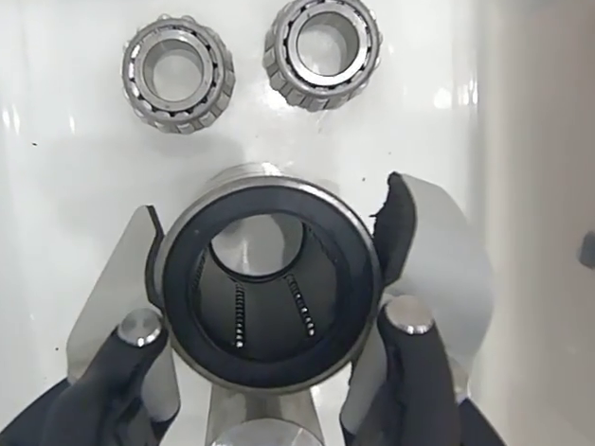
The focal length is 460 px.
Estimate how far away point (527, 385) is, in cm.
15.0
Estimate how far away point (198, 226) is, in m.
0.103
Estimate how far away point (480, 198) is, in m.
0.164
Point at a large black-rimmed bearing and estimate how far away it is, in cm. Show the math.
Location: (220, 336)
Edges: (238, 180), (301, 388)
Size in the image = √((301 - 238)² + (388 - 180)²) = 217 px
Real size ≈ 5.0 cm
Depth = focal length · real size / size in the image = 460 · 5.0 / 217 = 10.6 cm
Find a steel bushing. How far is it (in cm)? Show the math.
Location: (321, 44)
Edges: (279, 92), (365, 5)
Size in the image = √((365 - 279)² + (92 - 5)²) = 122 px
Real size ≈ 3.9 cm
Depth = focal length · real size / size in the image = 460 · 3.9 / 122 = 14.7 cm
